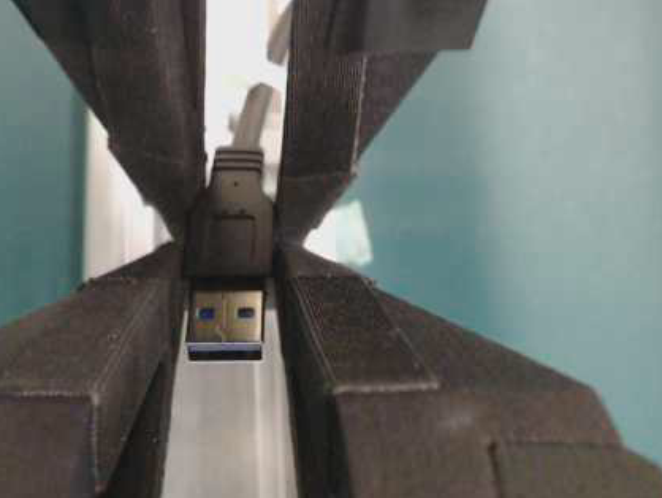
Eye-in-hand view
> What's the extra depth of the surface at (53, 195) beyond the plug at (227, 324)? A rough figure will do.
Approximately 0.11 m.
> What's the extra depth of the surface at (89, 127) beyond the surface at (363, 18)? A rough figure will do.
Approximately 0.16 m.
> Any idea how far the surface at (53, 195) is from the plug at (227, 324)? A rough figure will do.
Approximately 0.13 m.
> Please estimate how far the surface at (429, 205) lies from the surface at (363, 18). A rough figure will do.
Approximately 0.16 m.
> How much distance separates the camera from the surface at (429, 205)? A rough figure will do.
Approximately 0.27 m.
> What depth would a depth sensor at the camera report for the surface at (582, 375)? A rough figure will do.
Approximately 0.26 m.
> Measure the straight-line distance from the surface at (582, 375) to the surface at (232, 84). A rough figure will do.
Approximately 0.12 m.
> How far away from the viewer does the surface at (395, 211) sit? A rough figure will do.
Approximately 0.27 m.
